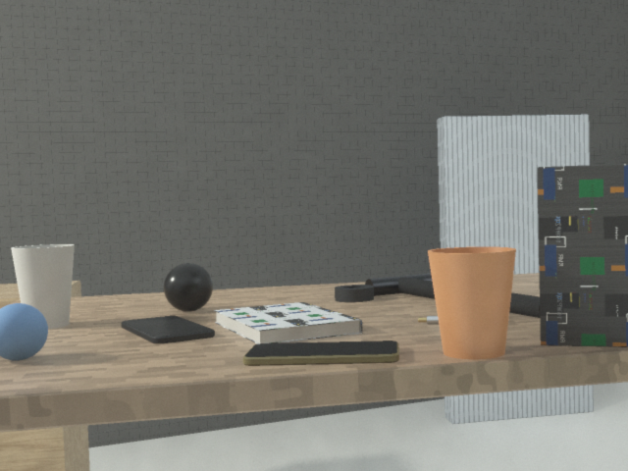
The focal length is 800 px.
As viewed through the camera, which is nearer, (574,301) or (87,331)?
(574,301)

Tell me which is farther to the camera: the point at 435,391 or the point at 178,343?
the point at 178,343

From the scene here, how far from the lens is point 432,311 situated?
3.384 feet

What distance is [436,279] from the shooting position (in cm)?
74.4

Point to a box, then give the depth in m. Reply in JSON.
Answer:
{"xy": [589, 255], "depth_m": 0.762}

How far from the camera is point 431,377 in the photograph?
0.715m

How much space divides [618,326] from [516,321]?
182 mm

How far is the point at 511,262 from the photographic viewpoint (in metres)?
0.731

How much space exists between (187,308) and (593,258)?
22.04 inches

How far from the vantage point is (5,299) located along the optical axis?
1851 mm

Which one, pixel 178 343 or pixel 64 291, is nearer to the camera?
pixel 178 343

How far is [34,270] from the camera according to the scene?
99.9 cm

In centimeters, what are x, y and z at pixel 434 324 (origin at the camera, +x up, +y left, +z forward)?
(-10.4, -14.1, 93.3)

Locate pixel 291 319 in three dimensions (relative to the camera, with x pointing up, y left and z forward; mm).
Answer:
(-95, 25, 909)

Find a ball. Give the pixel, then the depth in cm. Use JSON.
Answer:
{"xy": [187, 287], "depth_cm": 108.4}

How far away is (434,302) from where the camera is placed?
1112 millimetres

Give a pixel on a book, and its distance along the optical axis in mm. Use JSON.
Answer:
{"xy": [287, 323], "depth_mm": 883}

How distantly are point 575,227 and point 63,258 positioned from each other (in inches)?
24.30

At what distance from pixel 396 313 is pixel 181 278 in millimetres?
294

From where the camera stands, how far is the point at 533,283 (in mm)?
1295
